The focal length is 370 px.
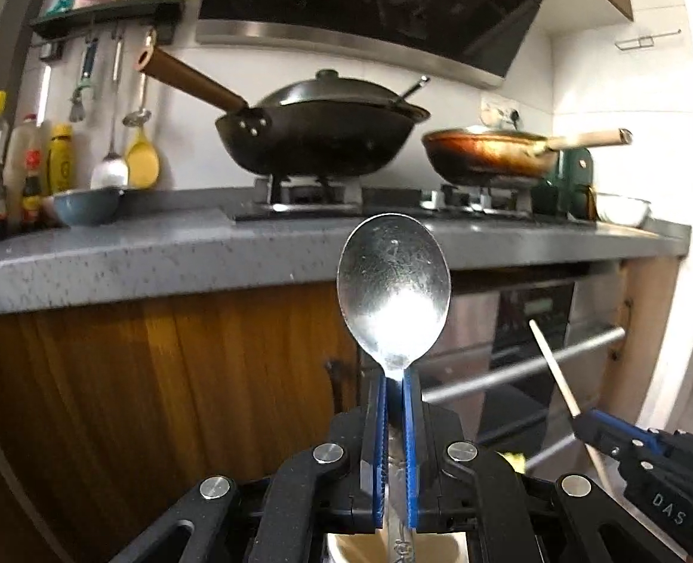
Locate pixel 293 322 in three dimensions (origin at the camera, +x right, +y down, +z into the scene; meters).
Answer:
(-0.052, 0.040, 0.359)

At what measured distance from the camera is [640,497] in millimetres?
100

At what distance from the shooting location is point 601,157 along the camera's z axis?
0.979 m

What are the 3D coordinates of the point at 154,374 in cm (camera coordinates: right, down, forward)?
(-19.0, 8.7, 31.5)

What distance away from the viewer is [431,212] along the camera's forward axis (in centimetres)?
51.3

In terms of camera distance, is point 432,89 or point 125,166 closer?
point 125,166

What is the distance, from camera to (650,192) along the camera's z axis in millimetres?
826

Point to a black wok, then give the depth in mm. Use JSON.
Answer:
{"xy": [319, 129], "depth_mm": 486}

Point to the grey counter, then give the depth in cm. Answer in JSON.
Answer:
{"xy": [157, 260], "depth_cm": 27.1}

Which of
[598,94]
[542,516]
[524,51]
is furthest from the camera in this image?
[524,51]

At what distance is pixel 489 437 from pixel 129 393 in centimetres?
52.3

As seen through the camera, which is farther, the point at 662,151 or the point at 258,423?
the point at 662,151

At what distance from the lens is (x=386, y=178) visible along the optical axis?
38.72 inches

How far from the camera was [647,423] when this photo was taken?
0.846m

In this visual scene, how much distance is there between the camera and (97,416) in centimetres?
29.7

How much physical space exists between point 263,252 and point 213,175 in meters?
0.598

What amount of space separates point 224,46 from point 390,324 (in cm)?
89.4

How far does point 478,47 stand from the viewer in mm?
847

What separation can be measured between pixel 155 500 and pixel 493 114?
0.937 meters
